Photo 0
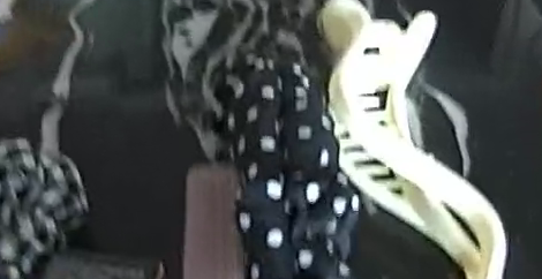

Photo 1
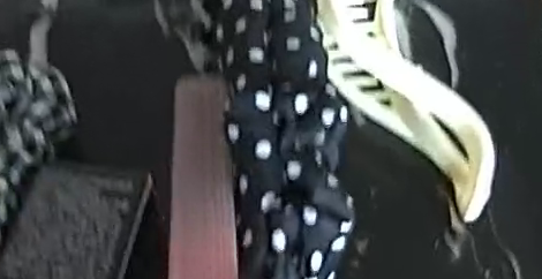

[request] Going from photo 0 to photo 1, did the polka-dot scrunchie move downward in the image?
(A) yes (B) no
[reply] B
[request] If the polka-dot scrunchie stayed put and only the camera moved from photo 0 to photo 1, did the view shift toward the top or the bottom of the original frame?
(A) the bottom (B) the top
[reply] A
